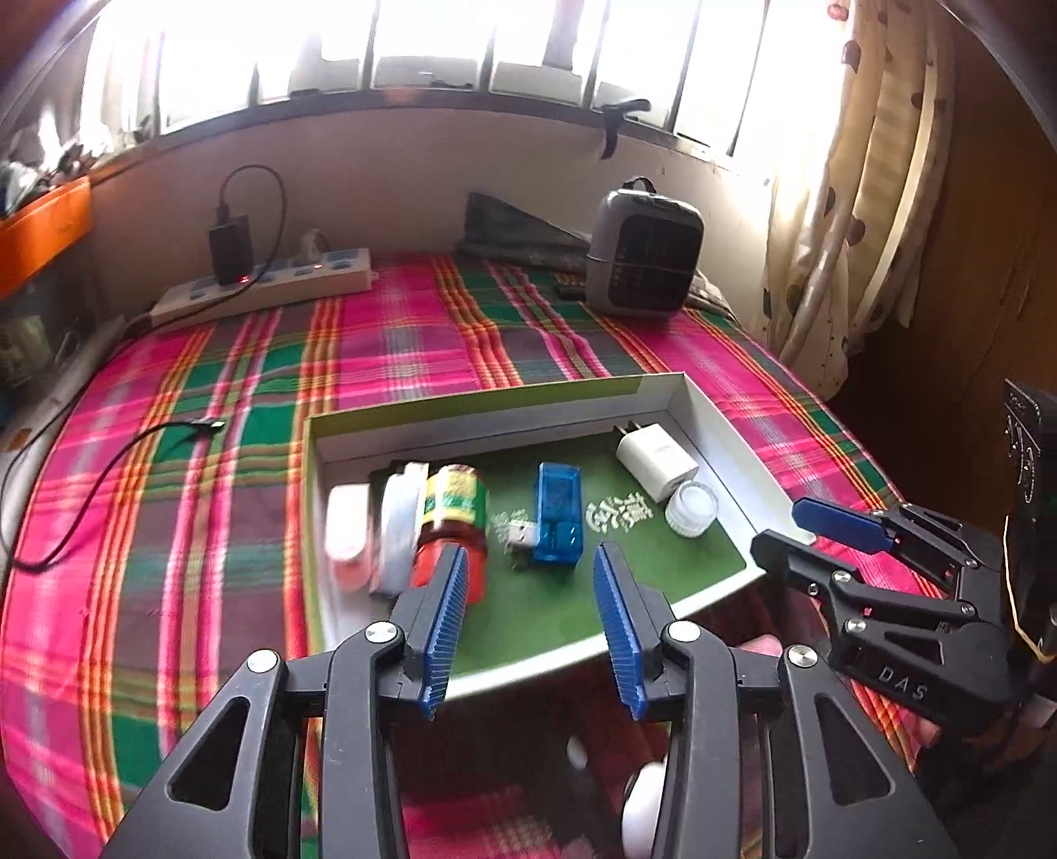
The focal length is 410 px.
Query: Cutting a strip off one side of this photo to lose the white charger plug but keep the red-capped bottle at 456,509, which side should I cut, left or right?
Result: right
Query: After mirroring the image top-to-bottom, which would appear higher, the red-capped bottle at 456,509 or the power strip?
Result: the red-capped bottle
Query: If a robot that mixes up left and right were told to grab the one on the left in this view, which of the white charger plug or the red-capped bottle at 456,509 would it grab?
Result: the white charger plug
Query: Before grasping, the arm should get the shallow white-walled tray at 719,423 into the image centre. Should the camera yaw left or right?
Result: right
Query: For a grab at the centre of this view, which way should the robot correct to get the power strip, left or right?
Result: left
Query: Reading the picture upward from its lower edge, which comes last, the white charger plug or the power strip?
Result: the power strip
